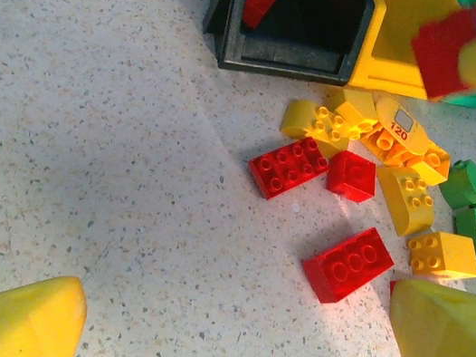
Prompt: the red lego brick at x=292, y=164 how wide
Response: 3.0 cm

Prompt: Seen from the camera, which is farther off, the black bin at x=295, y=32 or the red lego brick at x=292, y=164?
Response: the black bin

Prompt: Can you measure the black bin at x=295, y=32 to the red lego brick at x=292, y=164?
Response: 15.5 cm

